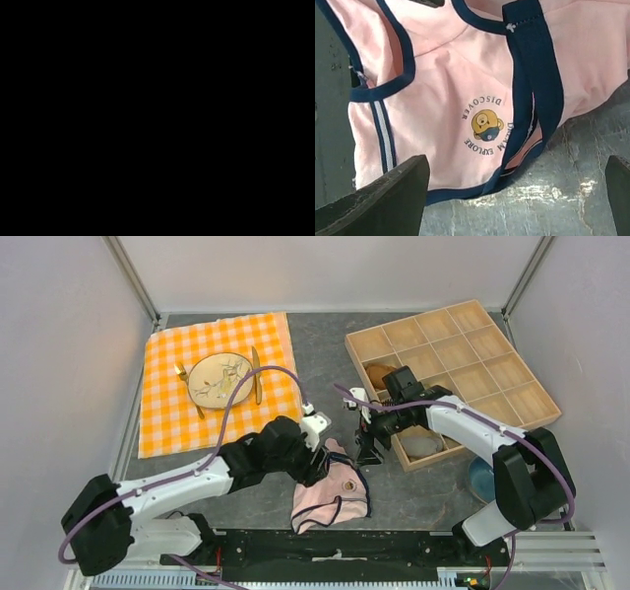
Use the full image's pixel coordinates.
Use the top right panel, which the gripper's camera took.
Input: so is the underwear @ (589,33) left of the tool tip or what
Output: Nope.
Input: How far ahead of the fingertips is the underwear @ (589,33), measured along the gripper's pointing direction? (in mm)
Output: 69 mm.
